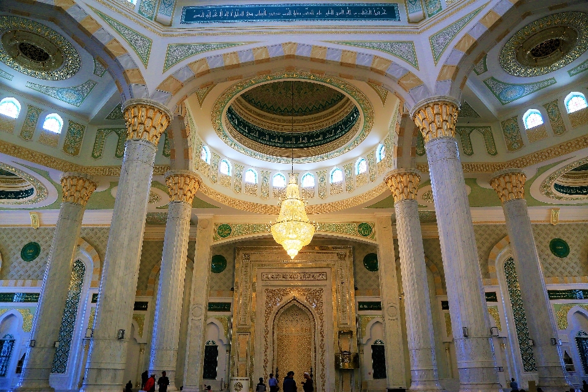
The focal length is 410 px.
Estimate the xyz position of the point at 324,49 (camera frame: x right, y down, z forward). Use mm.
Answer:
(516, -2435, 6863)

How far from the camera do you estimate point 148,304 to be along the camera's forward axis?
12.2 metres

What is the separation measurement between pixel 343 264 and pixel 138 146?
26.5 ft

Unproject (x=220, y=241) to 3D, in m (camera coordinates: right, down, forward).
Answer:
(-2.05, 1.27, 11.45)

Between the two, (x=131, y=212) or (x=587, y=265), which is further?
(x=587, y=265)

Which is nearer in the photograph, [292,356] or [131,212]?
[131,212]

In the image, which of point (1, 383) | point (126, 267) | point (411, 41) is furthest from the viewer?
point (1, 383)

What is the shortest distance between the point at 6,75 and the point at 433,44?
776 cm

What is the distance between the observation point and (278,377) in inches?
460

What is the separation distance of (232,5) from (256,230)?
6.20 metres

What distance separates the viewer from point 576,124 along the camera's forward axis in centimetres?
796

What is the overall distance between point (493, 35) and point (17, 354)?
13391 mm

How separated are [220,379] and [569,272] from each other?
33.6 feet

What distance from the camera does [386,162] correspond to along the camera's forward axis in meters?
9.71

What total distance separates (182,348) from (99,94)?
7382 millimetres

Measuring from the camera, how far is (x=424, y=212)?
479 inches

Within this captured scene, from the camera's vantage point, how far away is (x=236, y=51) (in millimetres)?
6832

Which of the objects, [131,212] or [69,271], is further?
[69,271]

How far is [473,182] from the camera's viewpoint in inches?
401

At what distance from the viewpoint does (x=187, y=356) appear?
991cm

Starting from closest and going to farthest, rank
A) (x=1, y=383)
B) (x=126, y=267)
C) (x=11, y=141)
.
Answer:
(x=126, y=267) < (x=11, y=141) < (x=1, y=383)

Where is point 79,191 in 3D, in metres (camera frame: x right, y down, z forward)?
(-4.54, -0.10, 8.74)

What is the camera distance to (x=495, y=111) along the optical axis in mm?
8875
